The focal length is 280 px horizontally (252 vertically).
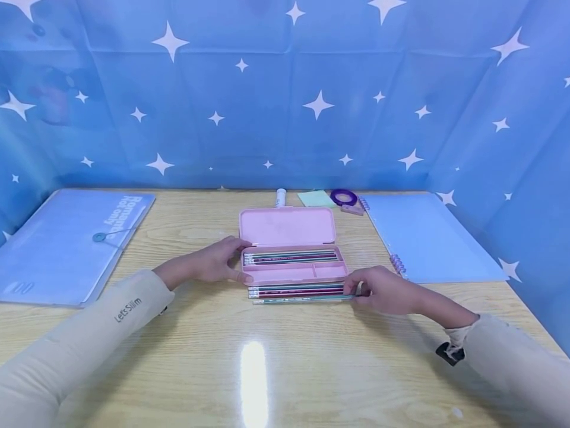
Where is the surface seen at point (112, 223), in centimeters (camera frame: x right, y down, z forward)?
(-37.5, 2.4, 58.6)

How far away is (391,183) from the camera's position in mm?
760

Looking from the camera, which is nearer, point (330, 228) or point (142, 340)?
point (142, 340)

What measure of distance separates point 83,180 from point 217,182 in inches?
12.93

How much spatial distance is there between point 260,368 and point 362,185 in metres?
0.540

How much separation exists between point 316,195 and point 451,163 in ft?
1.090

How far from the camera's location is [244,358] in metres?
0.410

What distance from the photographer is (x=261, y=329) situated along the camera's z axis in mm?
447

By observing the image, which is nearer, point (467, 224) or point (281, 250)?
point (281, 250)

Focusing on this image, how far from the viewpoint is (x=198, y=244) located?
1.906 ft

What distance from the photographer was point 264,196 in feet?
2.426

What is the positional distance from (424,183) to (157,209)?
2.254 ft

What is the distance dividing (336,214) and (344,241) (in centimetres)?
9.1

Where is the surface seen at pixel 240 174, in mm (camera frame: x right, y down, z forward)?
(-112, -108, 692)

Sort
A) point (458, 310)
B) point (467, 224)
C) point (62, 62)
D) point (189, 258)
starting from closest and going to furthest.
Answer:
point (458, 310) < point (189, 258) < point (62, 62) < point (467, 224)

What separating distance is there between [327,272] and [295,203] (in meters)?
0.238

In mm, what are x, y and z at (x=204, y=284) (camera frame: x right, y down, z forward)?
(-151, 145, 514)

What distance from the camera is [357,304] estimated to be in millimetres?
473

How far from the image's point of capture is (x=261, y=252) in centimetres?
56.8

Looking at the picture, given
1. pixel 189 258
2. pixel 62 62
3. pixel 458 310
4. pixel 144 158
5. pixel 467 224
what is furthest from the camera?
pixel 467 224

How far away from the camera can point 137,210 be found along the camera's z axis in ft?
2.056

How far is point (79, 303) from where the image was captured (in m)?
0.448

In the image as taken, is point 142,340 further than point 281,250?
No
